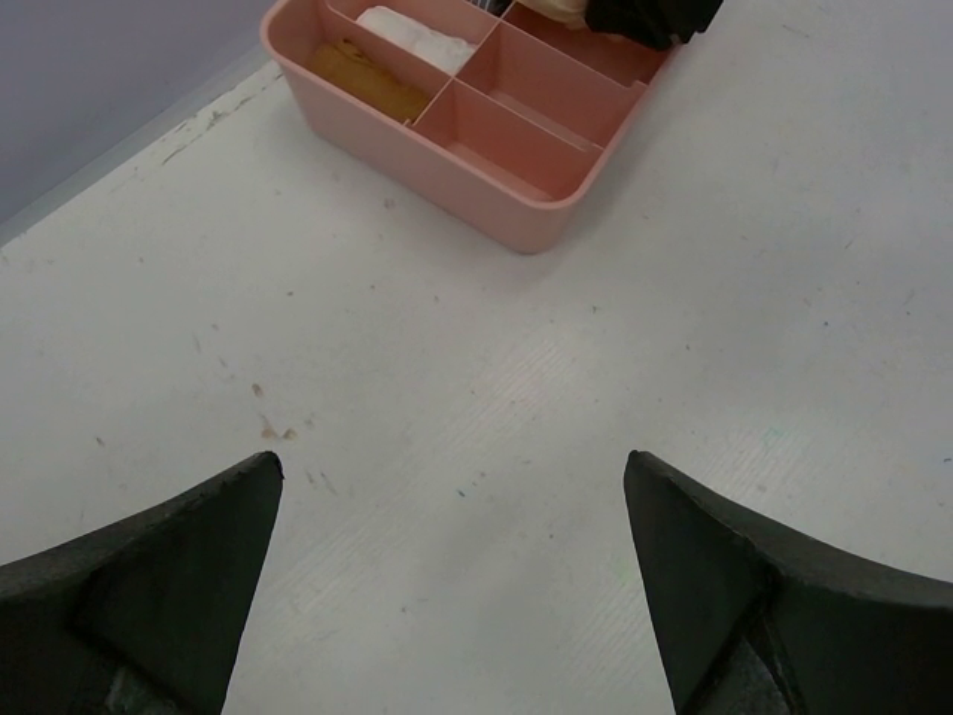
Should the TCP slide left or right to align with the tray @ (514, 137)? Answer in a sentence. From the hand's current position, the tray @ (514, 137) is to the right.
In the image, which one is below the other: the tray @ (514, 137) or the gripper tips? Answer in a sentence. The gripper tips appear below the tray @ (514, 137) in the image.
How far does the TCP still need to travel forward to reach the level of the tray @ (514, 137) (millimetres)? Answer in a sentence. Depth-wise, along the approach, the tray @ (514, 137) lies in front of the fingers by 298 millimetres.
